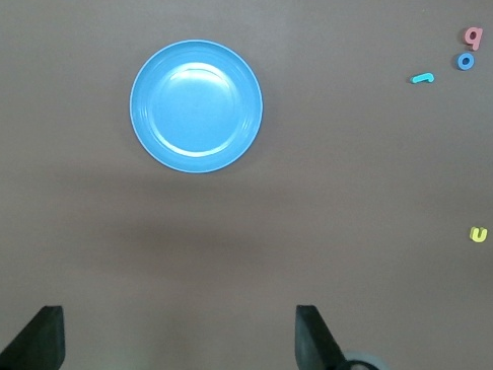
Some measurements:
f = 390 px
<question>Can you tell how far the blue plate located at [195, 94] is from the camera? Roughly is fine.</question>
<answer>60 centimeters</answer>
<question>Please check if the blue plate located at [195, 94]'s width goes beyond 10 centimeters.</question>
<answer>yes</answer>
